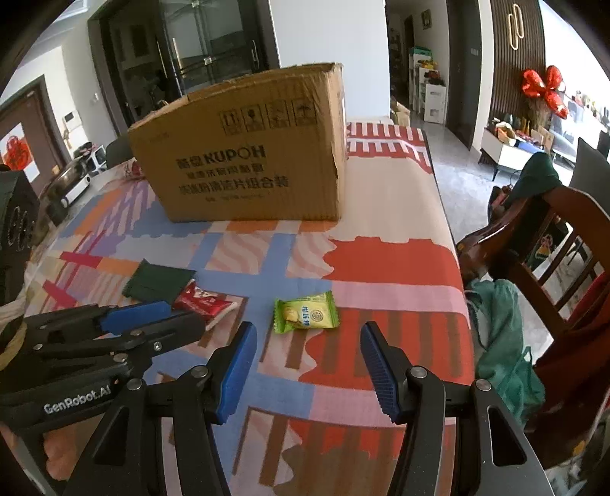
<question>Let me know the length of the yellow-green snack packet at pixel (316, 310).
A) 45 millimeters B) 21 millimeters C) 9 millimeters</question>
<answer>A)</answer>
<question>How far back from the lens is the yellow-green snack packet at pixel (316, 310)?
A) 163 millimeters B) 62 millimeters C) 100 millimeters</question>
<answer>A)</answer>
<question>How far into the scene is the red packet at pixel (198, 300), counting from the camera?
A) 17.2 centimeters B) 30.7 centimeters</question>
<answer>A)</answer>
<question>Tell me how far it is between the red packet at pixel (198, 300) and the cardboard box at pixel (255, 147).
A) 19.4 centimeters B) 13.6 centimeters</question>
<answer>B)</answer>
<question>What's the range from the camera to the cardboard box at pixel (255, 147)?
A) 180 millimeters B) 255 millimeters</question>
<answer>A)</answer>
